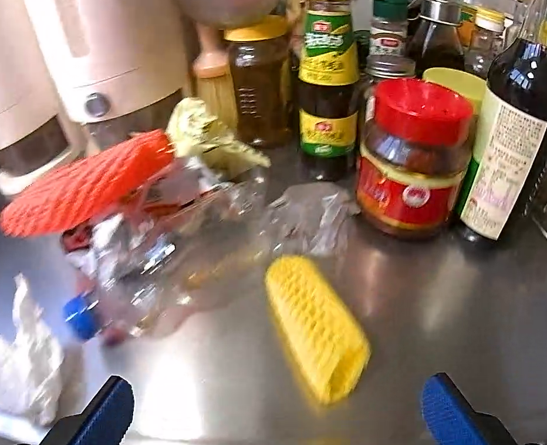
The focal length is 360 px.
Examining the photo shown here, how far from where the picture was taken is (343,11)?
24.0 centimetres

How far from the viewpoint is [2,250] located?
318mm

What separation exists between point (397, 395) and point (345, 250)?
122 mm

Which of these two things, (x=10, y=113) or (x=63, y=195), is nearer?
(x=63, y=195)

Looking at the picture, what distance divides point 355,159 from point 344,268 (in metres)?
0.125

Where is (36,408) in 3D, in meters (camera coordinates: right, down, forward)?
(-0.166, 0.120, 0.184)

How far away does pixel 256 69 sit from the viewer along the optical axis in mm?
331

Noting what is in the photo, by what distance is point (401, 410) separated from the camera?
185 mm

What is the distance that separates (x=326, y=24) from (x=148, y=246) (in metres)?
0.209

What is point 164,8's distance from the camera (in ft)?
0.998

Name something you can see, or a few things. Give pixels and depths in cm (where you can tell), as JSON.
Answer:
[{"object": "yellow foam net sleeve", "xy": [316, 328]}, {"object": "red-lidded sauce jar", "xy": [416, 157], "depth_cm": 22.6}, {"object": "clear plastic wrapper", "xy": [310, 216]}, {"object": "crumpled yellowish paper", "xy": [210, 134]}]

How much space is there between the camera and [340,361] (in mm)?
174

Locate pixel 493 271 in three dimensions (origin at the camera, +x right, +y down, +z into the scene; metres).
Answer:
(0.180, 0.034, 0.255)

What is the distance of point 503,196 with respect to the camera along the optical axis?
0.747ft

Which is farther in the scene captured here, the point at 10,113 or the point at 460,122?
the point at 10,113

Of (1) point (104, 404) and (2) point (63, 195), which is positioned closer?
(1) point (104, 404)

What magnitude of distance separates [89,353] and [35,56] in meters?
0.343

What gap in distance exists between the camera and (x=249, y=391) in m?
0.202
